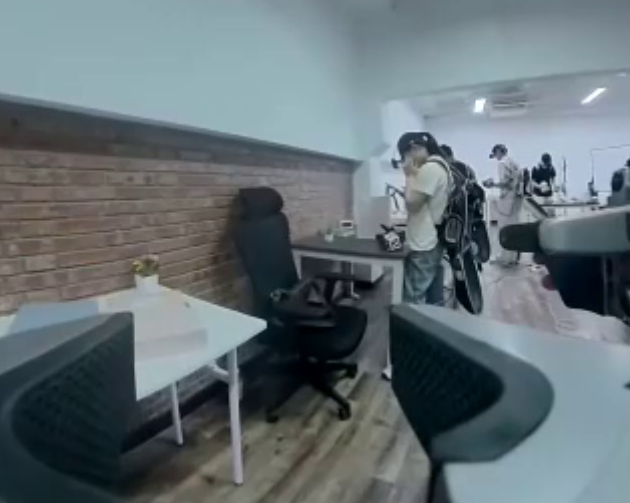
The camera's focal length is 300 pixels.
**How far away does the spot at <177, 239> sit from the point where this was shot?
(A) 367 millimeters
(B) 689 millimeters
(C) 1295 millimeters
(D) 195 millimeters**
C

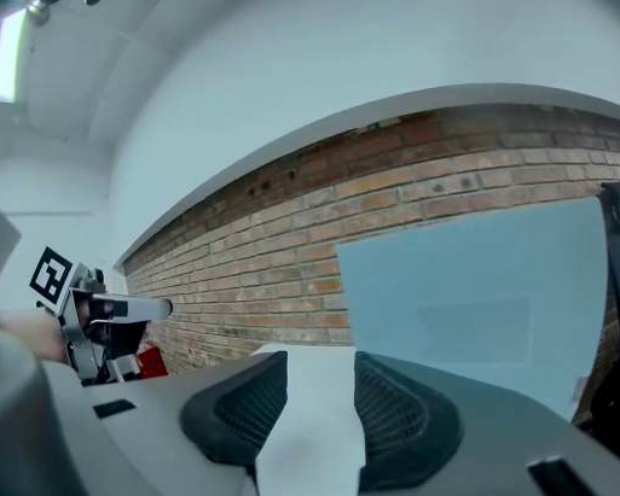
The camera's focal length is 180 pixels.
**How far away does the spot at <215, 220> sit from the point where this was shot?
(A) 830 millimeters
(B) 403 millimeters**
A

